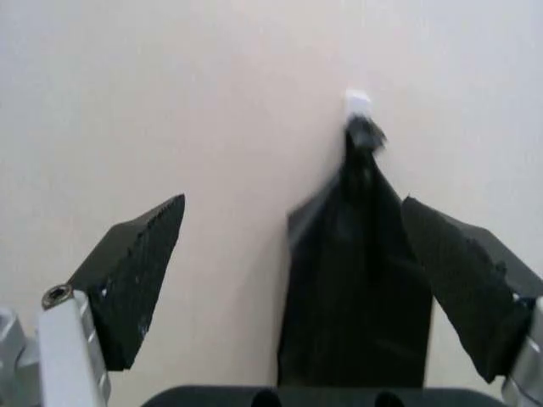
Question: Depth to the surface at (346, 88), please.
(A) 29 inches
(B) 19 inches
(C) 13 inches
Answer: B

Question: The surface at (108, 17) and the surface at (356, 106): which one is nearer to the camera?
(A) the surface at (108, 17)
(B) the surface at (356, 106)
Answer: A

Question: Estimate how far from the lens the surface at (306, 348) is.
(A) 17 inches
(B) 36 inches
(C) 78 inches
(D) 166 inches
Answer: A

